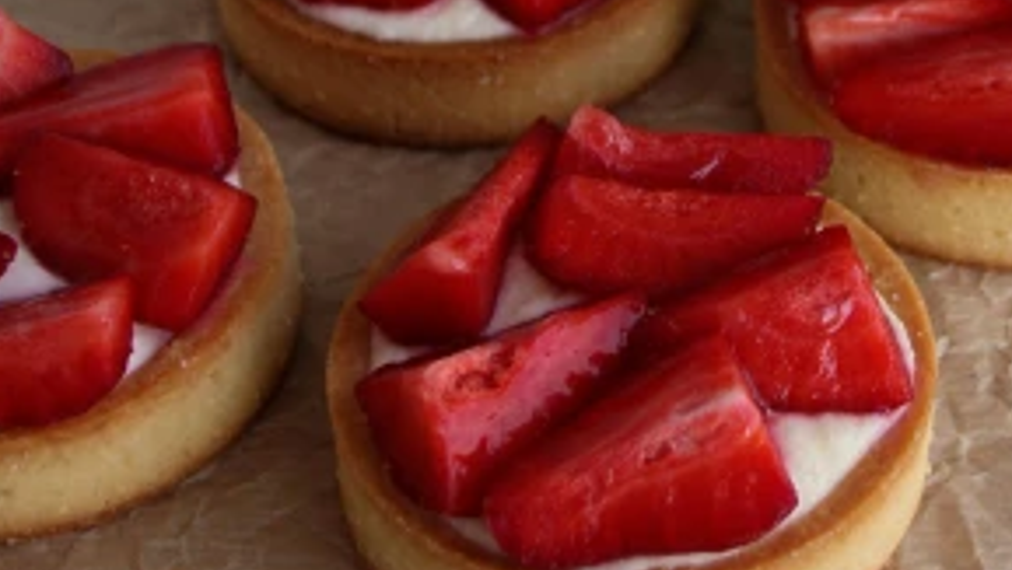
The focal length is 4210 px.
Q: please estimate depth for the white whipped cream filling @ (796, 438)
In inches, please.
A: About 23.9 inches.
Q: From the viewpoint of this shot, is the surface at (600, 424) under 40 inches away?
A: Yes.
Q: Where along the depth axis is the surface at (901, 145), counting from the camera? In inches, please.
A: About 26.2 inches.
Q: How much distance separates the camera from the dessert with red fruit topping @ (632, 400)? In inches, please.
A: About 23.4 inches.
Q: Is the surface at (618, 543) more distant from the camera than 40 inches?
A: No.
